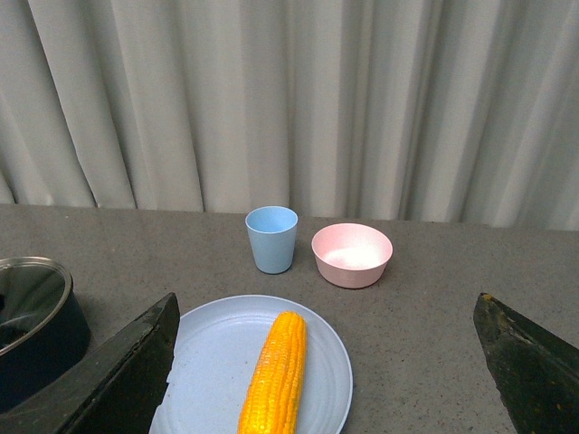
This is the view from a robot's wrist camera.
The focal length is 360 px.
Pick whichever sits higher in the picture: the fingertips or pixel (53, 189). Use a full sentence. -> In the picture, pixel (53, 189) appears higher than the fingertips.
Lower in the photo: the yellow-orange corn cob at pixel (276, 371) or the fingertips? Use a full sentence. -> The yellow-orange corn cob at pixel (276, 371) is lower in the photo.
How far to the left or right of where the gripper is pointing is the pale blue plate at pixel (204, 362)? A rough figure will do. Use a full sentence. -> The horizontal offset in the image from the tool tip to the pale blue plate at pixel (204, 362) is 11 centimetres to the left.
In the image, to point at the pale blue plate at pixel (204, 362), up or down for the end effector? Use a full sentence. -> The gripper, to aim squarely at the pale blue plate at pixel (204, 362), must move in the image down.
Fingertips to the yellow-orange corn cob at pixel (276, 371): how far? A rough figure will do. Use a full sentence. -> Measured from the fingertips, the yellow-orange corn cob at pixel (276, 371) is 27 centimetres away.
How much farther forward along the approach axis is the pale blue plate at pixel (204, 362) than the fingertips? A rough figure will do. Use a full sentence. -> The forward distance from the fingertips along the gripper's axis to the pale blue plate at pixel (204, 362) is 20 centimetres.
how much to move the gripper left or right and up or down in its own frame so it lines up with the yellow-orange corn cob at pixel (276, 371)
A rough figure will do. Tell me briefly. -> It's 2 centimetres to the left and 23 centimetres down.
